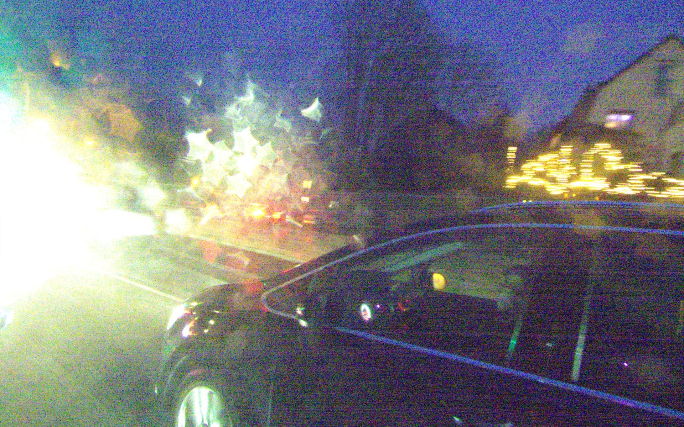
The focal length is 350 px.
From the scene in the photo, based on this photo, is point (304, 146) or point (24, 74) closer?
point (24, 74)

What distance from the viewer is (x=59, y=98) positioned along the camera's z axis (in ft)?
84.7

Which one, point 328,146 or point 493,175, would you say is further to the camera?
point 328,146

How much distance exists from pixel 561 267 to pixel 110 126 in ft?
79.2

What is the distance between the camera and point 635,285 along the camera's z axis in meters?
1.12

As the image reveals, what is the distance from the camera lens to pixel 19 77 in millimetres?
7547

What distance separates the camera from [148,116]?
851 inches

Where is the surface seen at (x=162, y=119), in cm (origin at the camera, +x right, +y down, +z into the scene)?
(-1099, -604, 2132)

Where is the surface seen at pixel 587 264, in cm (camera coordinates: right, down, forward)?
(88, 14, 126)

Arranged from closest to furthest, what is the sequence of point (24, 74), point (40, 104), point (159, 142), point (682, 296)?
1. point (682, 296)
2. point (24, 74)
3. point (159, 142)
4. point (40, 104)

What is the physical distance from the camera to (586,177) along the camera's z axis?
482 inches

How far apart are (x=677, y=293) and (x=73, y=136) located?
111 feet

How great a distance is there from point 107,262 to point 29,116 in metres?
24.5

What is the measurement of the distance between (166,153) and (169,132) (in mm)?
1303

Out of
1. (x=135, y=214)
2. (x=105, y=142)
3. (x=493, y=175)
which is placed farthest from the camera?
(x=105, y=142)

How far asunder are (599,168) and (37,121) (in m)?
33.8

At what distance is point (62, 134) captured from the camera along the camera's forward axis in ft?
85.5

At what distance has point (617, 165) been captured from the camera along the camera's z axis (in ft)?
39.8

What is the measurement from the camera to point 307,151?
33.2 meters

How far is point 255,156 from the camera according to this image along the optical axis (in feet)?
148

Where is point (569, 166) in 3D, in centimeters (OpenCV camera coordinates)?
(816, -197, 1272)

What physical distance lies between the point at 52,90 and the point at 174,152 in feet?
41.3

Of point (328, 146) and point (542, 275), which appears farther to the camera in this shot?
point (328, 146)
